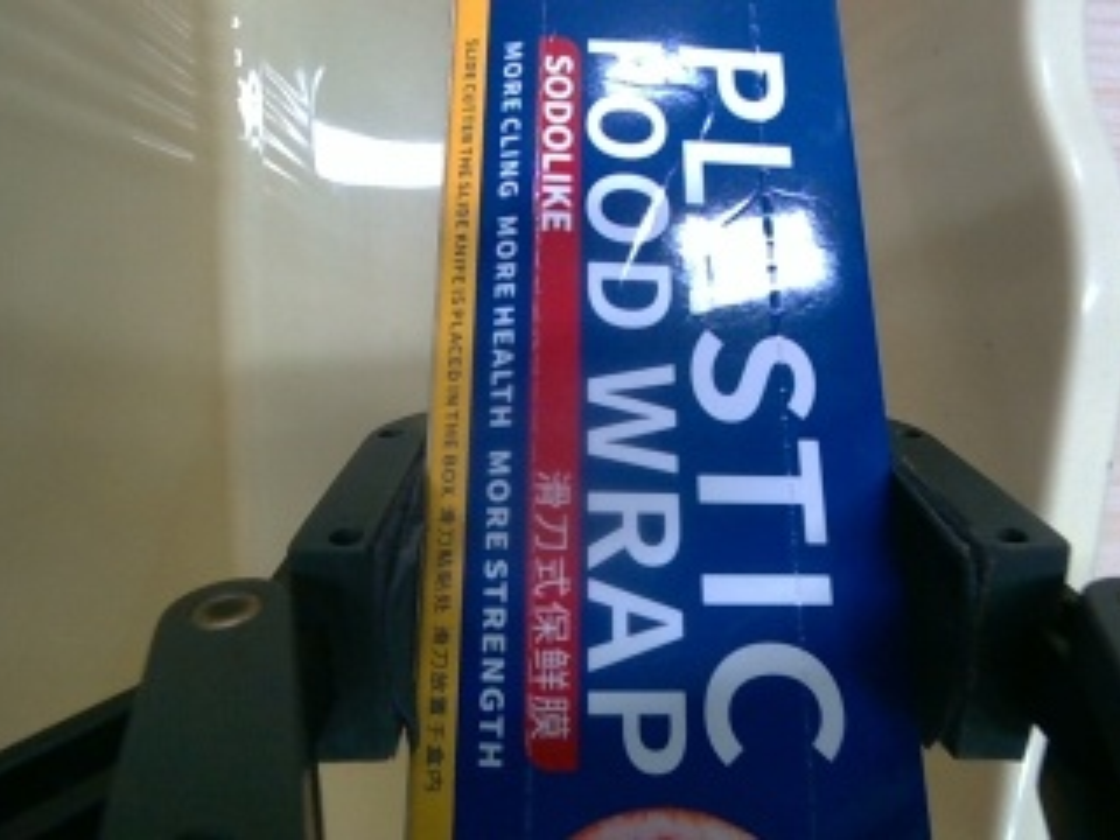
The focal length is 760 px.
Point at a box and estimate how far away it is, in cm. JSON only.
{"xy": [663, 698], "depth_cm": 8.0}
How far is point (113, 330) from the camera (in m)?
0.159
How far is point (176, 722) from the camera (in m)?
0.054
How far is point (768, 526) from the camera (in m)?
0.085
